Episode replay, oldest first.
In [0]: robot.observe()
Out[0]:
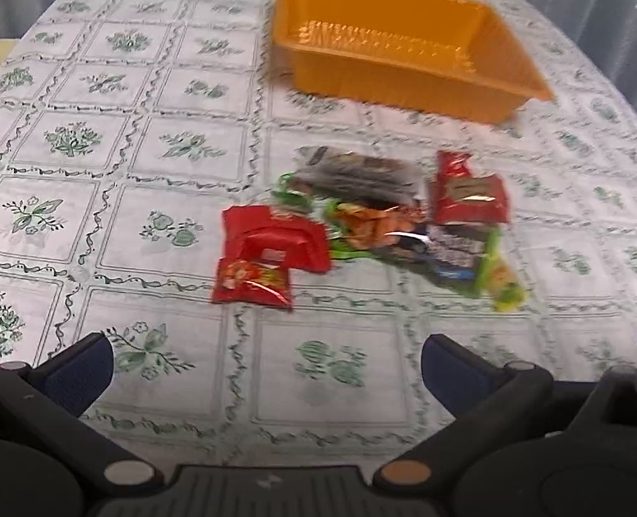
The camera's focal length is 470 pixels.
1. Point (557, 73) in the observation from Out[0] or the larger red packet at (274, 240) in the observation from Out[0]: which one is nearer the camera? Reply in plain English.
The closer one is the larger red packet at (274, 240) in the observation from Out[0].
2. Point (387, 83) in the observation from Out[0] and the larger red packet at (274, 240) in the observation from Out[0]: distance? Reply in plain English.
It's about 21.1 cm.
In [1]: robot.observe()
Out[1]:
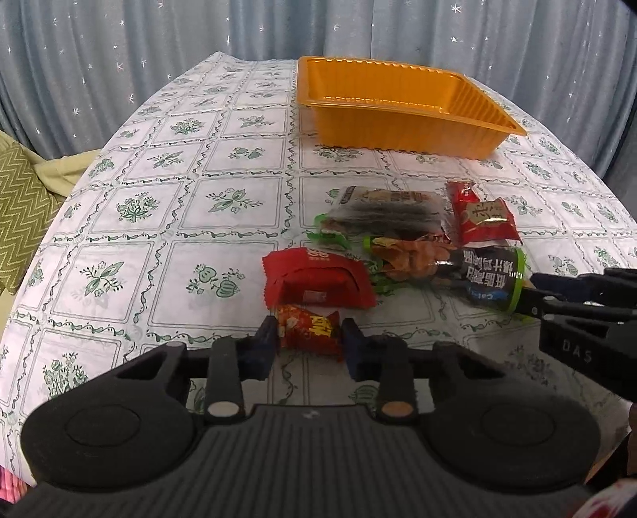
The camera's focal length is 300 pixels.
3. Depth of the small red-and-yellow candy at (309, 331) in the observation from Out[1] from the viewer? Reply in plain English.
The depth is 15.1 cm.
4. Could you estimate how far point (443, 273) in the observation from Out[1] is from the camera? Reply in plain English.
That's 17.1 cm.
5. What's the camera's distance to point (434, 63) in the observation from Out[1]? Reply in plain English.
The camera is 70.4 cm from point (434, 63) in the observation from Out[1].
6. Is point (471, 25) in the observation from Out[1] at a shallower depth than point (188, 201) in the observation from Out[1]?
No.
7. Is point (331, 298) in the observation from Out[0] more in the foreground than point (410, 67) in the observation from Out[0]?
Yes.
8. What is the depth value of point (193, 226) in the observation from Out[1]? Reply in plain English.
Maybe 23.2 cm.
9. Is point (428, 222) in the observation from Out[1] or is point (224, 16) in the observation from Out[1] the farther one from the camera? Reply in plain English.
My answer is point (224, 16) in the observation from Out[1].
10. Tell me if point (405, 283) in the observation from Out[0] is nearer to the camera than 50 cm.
Yes.
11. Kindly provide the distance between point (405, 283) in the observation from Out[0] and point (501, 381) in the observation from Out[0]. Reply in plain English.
Best guess: 20.8 cm.
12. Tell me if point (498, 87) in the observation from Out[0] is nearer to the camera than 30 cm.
No.
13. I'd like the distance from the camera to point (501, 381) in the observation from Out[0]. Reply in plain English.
Point (501, 381) in the observation from Out[0] sits about 10.0 cm away.
